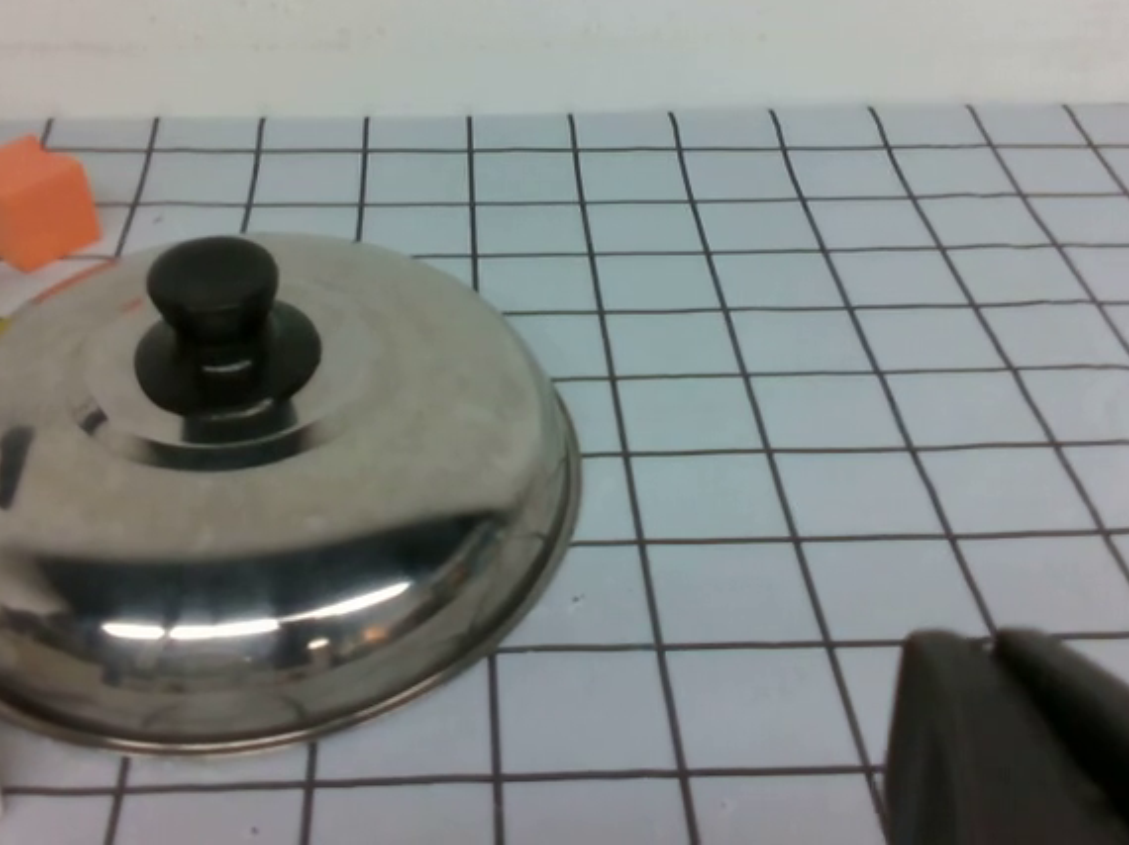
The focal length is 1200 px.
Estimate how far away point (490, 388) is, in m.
0.39
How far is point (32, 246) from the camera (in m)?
0.48
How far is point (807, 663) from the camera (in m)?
0.36
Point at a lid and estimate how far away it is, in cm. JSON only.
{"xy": [371, 469], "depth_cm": 34.3}
